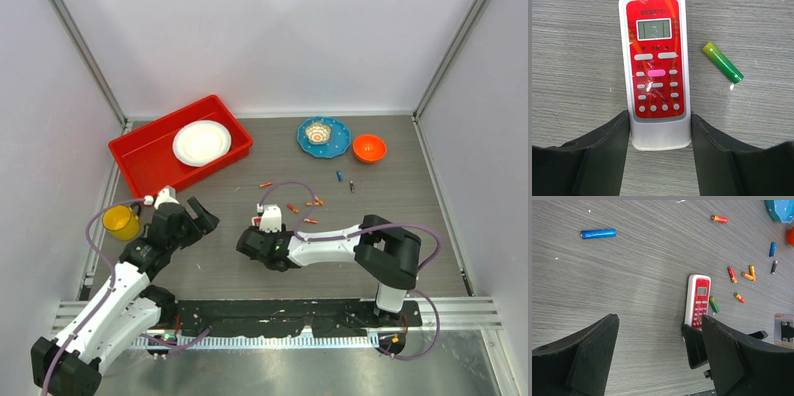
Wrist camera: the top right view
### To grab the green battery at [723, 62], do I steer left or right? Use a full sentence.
Horizontally, the green battery at [723, 62] is offset from the gripper to the right.

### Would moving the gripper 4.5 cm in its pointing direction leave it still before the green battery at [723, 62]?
No.

